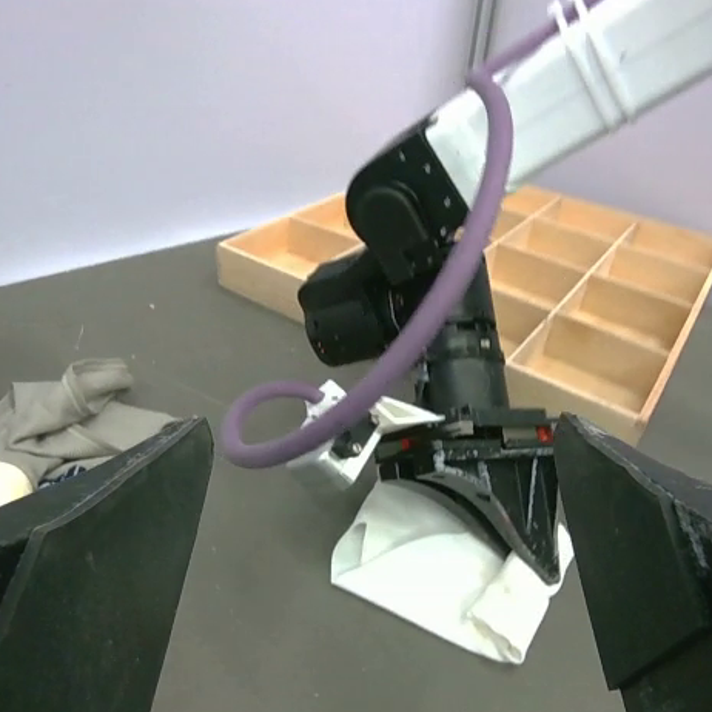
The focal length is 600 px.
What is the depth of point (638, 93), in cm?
28.1
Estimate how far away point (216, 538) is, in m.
0.39
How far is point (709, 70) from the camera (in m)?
0.27
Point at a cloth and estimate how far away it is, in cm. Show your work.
Position in the image: (407, 557)
Edge pixels: (358, 513), (547, 604)
Size in pixels = √((547 − 358)² + (604 − 513)²) = 210 px
Real size ≈ 13.1 cm
Depth = focal length × real size ÷ size in pixels = 600 × 13.1 ÷ 210 = 37.4 cm
